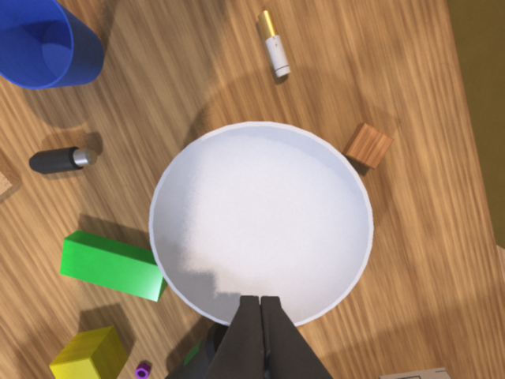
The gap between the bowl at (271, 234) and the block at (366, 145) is 16 mm.
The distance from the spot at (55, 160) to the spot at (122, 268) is 101 mm.
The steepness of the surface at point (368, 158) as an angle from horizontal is 0 degrees.
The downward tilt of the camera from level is 75 degrees.
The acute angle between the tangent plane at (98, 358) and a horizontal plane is 90 degrees.
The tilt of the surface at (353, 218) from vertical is 37 degrees.
